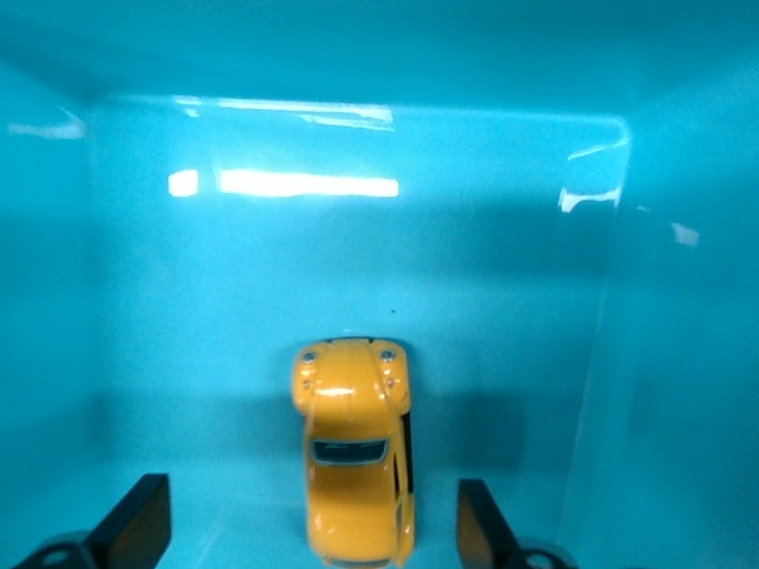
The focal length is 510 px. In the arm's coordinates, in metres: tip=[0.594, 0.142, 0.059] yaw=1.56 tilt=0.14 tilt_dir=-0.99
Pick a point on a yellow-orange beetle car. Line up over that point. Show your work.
Yellow-orange beetle car: pixel (352, 400)
Going straight down, the gripper lands at: (328, 469)
Gap right in the picture ≈ 0.010 m
Gap up in the picture ≈ 0.027 m
Picture right, in the arm's axes = (cos(yaw), sin(yaw)) = (cos(1.56), sin(1.56)) = (0.011, 1.000)
Picture up, in the arm's axes = (-sin(yaw), cos(yaw)) = (-1.000, 0.011)
Move = gap right × picture right + gap up × picture up = 0.010 × (0.011, 1.000) + 0.027 × (-1.000, 0.011) = (-0.027, 0.010) m
Target = tip + move = (0.594, 0.142) + (-0.027, 0.010) = (0.567, 0.152) m
Length of the move = √((-0.027)² + 0.010²) = 0.029 m
Lined up before moving (within 0.02 m)? 0.029 ≥ 0.02, so no
